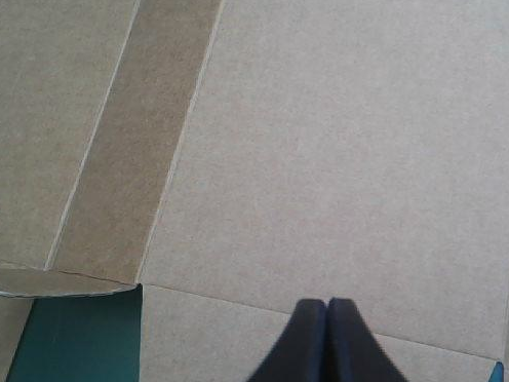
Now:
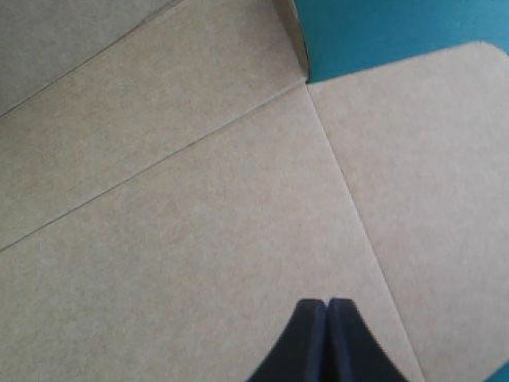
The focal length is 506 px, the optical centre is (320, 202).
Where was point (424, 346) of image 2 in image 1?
out of view
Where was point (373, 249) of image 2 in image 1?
hidden
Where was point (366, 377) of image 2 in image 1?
on the gripper
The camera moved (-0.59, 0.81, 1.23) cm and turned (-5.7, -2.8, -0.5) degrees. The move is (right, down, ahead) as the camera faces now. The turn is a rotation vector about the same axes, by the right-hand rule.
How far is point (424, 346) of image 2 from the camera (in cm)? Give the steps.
Match in image 1: out of view, so can't triangulate
Depth by eye ≈ 22.7 cm
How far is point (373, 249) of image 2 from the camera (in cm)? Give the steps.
Match in image 1: hidden, so can't triangulate
Depth by eye ≈ 24.3 cm
